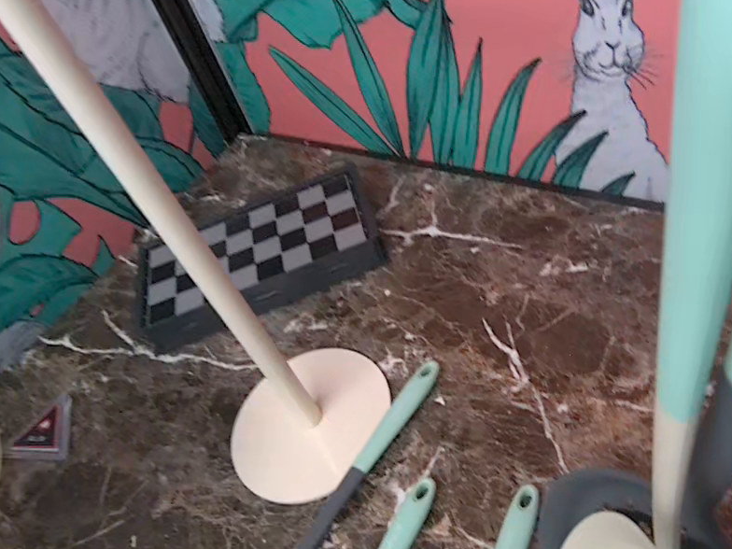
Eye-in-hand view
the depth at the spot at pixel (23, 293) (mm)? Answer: 764
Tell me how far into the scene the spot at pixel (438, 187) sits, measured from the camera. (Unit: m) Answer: 0.695
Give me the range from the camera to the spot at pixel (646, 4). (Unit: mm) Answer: 505
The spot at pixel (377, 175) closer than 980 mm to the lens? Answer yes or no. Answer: yes
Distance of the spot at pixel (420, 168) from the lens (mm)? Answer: 729
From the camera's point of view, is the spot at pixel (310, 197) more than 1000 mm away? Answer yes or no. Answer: no
